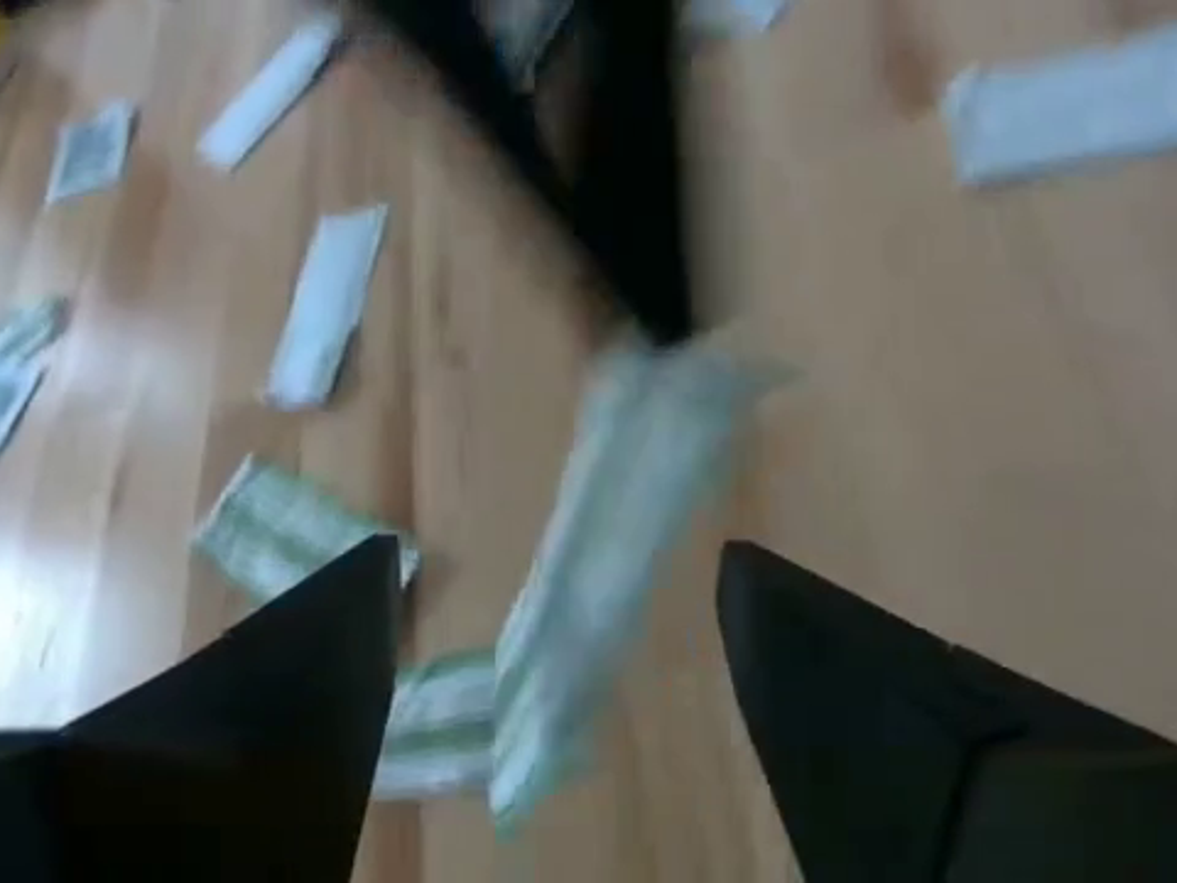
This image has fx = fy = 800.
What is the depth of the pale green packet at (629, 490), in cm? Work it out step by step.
Physical size: about 12.2 cm
Edge pixels: (493, 748), (703, 351)
Size in pixels = sqrt((703 - 493)^2 + (748 - 351)^2) = 449 px
Depth = focal length * physical size / size in pixels = 800 * 12.2 / 449 = 21.7 cm
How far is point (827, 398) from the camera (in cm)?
20.7
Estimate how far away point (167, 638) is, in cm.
26.1
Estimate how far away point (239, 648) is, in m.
0.07
